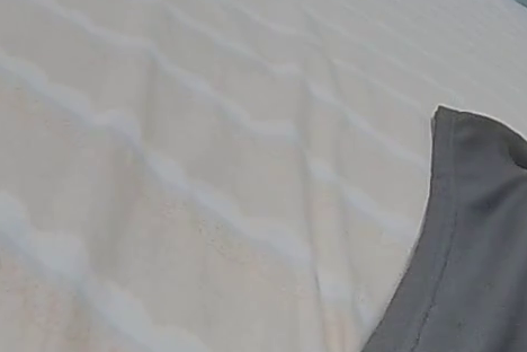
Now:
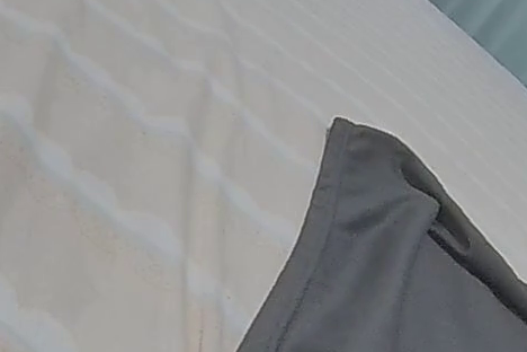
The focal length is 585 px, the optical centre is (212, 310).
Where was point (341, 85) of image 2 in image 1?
[434, 77]
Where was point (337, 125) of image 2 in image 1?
[440, 114]
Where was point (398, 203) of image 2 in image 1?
[515, 185]
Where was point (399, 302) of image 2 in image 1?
out of view
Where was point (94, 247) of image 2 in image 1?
[221, 258]
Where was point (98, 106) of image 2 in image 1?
[203, 116]
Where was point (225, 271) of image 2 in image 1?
[355, 274]
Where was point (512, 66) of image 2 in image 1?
out of view
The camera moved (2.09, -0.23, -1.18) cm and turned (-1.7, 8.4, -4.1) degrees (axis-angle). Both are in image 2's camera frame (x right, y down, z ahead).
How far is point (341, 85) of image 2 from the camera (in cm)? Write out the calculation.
In image 1: (434, 77)
Lens distortion: too large to triangulate
Estimated depth ≈ 50.5 cm
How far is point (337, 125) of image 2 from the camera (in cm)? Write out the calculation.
In image 1: (440, 114)
Lens distortion: too large to triangulate
Estimated depth ≈ 42.1 cm
